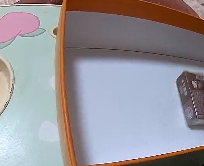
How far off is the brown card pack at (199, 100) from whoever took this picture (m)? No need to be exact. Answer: 0.17 meters.
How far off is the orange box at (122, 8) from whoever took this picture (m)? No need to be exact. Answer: 0.16 meters.
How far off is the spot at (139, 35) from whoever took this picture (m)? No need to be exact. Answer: 0.18 meters.
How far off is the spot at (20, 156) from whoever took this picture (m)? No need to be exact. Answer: 0.12 meters.
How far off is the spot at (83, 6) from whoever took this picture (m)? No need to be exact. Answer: 0.14 meters.
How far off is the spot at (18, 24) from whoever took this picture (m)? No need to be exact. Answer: 0.18 meters.
